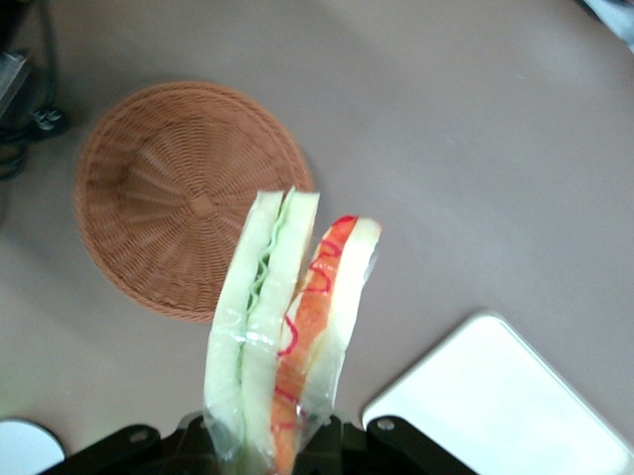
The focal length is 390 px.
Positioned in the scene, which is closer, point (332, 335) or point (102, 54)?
point (332, 335)

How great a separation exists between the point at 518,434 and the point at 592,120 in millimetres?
448

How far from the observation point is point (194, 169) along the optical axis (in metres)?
0.505

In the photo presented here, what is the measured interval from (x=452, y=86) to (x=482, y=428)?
48.1cm

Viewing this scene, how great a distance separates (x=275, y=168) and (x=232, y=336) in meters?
0.401

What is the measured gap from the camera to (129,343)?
0.566 metres

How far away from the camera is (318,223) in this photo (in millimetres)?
529

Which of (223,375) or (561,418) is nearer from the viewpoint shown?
(223,375)

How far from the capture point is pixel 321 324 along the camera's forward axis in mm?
113

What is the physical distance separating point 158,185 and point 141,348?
0.246 meters

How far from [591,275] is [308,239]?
0.554 meters

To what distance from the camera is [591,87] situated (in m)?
0.490

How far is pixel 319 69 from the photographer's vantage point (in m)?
0.498

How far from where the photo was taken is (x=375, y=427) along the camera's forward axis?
4.25 inches

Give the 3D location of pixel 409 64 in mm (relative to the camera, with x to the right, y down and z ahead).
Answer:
(116, -229, 493)

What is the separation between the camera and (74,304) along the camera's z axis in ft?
1.827

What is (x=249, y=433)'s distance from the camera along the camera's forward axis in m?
0.103

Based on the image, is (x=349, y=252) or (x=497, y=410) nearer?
(x=349, y=252)

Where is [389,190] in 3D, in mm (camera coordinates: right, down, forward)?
(95, -71, 519)

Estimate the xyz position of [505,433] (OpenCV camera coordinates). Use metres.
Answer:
(0.270, 0.278, 0.554)

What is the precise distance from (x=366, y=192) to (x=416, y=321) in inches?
7.72
